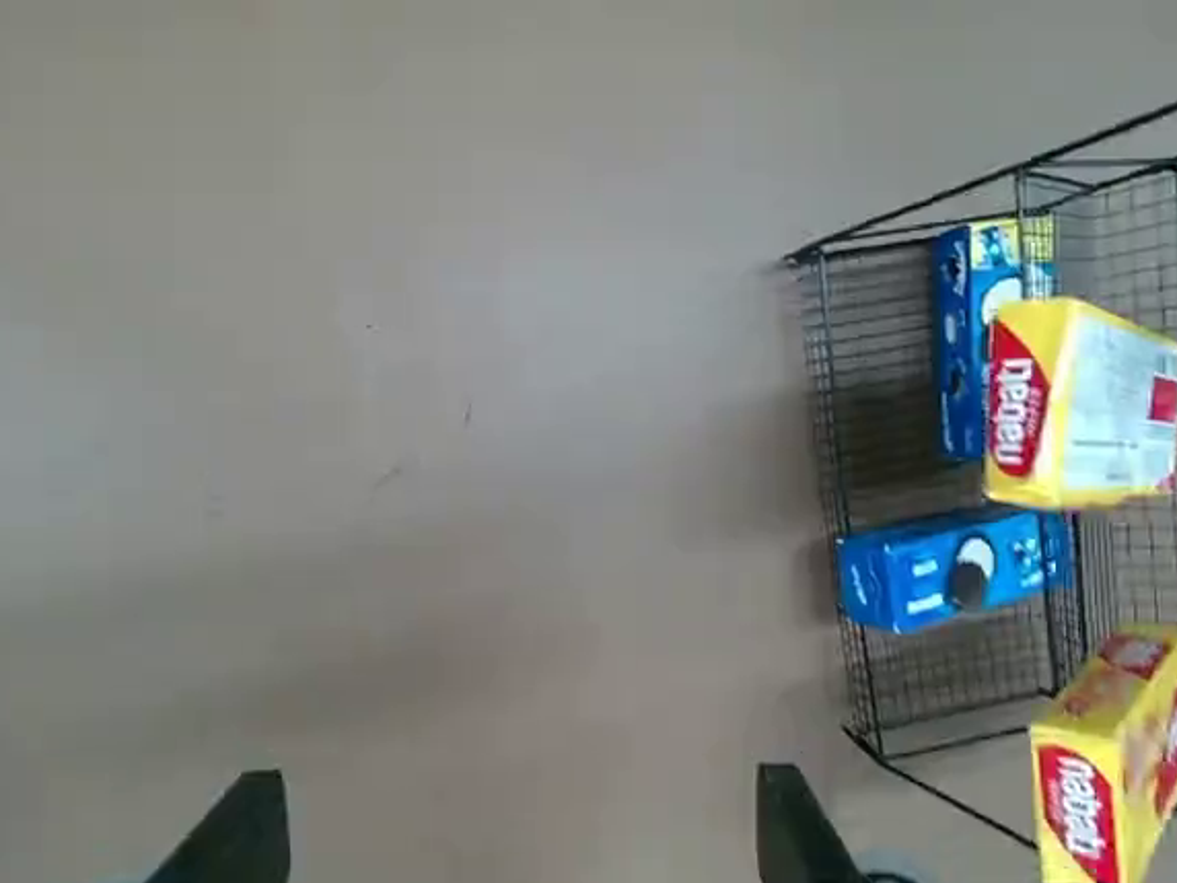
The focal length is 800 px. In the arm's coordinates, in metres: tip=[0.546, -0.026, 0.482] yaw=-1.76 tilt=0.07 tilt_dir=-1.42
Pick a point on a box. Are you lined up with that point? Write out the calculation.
Box: at (1085, 381)
Spot straight below the gripper: (525, 507)
Offset right in the picture ~ 0.261 m
Offset up in the picture ~ 0.085 m
Picture right, in the arm's axes = (cos(yaw), sin(yaw)) = (cos(-1.76), sin(-1.76)) = (-0.188, -0.982)
Picture up, in the arm's axes = (-sin(yaw), cos(yaw)) = (0.982, -0.188)
Move = offset right * picture right + offset up * picture up = 0.261 * (-0.188, -0.982) + 0.085 * (0.982, -0.188) = (0.034, -0.272) m
Target = tip + move = (0.546, -0.026) + (0.034, -0.272) = (0.580, -0.298) m
Length of the move = sqrt(0.034**2 + (-0.272)**2) = 0.274 m
Lined up (within 0.02 m)? 0.274 >= 0.02, so no
